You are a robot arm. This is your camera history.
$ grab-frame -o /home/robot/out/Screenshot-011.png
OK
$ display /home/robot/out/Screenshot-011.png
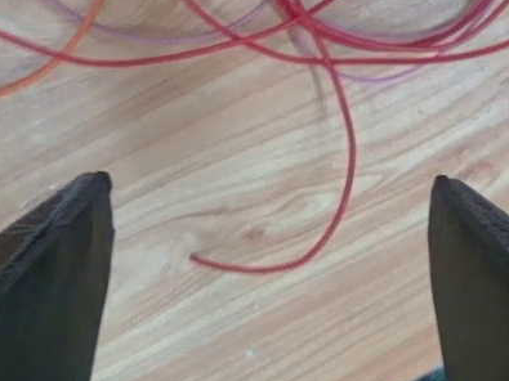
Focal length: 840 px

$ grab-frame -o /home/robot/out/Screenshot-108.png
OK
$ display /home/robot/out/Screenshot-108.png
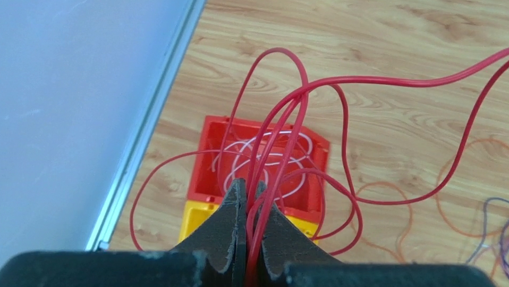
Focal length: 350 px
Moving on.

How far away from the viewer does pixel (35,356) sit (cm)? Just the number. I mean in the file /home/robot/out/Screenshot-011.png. 10.7
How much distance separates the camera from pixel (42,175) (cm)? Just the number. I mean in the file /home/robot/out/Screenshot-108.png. 43.8
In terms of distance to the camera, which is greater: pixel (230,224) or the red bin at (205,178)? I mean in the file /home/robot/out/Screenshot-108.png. red bin at (205,178)
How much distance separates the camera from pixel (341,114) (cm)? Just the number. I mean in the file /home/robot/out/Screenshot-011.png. 25.5
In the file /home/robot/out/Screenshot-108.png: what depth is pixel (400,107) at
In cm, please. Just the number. 54.4
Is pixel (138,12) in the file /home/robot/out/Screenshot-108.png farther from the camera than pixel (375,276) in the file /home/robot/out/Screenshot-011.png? Yes
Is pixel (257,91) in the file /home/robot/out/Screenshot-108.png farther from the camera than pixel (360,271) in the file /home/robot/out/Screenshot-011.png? Yes
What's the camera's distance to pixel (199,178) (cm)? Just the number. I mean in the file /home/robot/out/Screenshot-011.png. 25.7
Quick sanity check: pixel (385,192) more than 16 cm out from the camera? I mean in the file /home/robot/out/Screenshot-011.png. Yes
